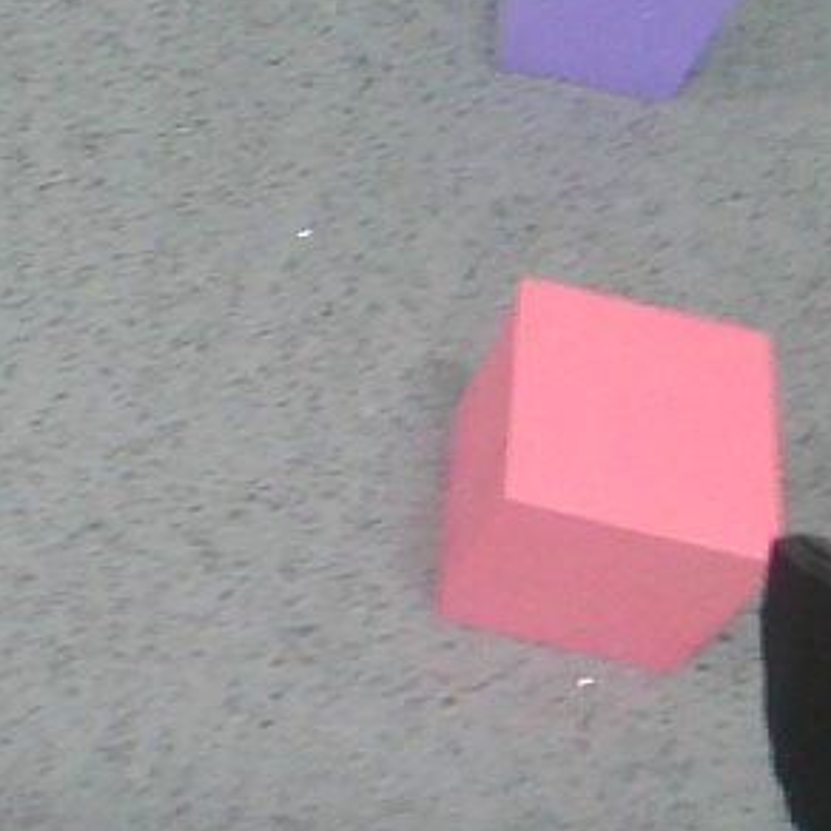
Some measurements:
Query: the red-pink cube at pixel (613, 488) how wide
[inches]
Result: 3.1 in.
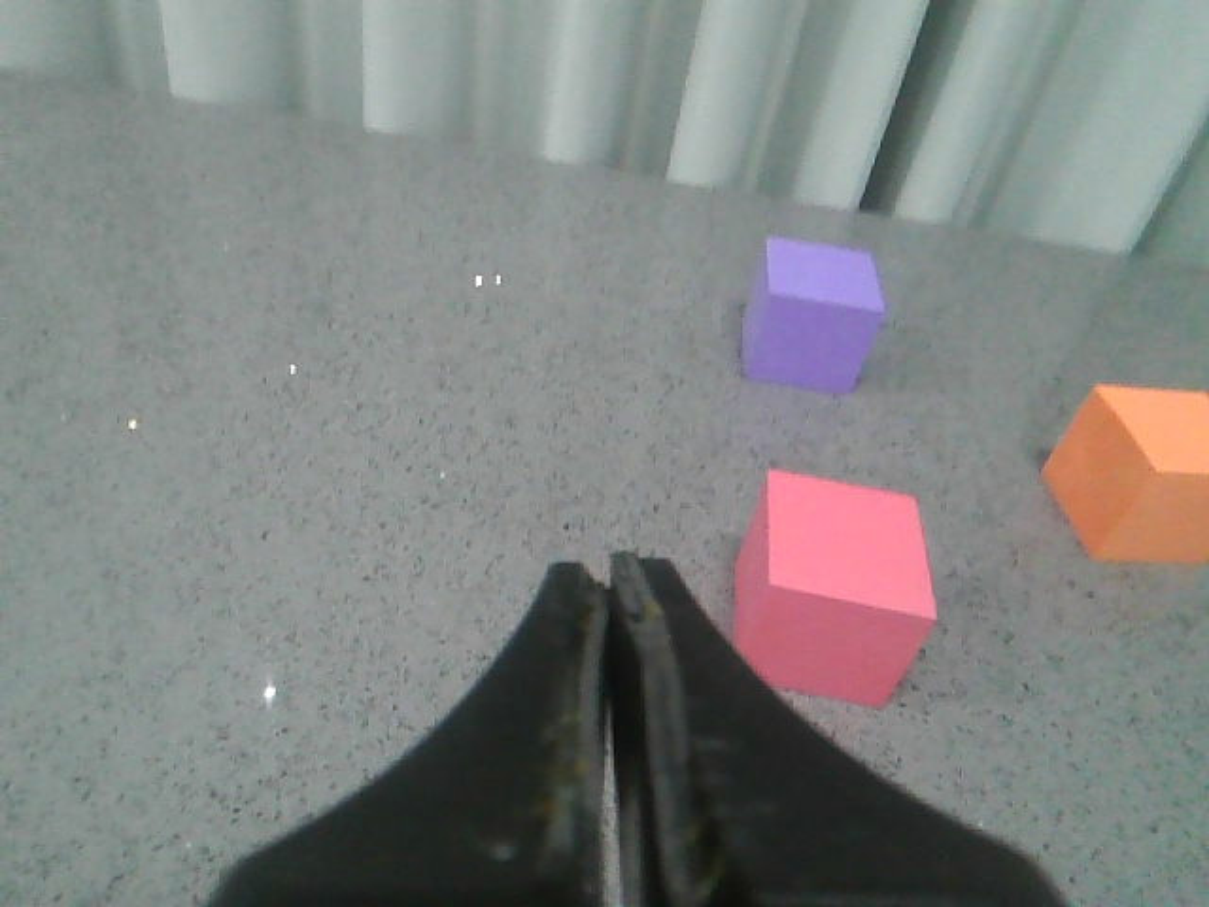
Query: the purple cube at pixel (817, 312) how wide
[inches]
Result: 2.7 in.
